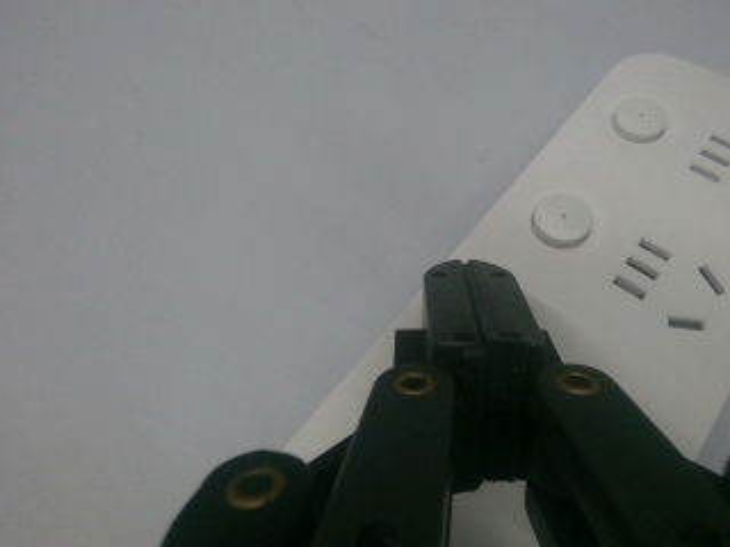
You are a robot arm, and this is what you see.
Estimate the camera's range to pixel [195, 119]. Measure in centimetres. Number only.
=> 19.5
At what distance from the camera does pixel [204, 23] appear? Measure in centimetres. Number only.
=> 22.2
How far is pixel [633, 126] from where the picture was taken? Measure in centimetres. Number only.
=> 12.9
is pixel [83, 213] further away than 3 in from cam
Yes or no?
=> yes
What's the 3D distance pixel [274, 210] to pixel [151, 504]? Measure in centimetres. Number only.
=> 9.2
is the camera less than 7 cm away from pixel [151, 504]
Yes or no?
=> no
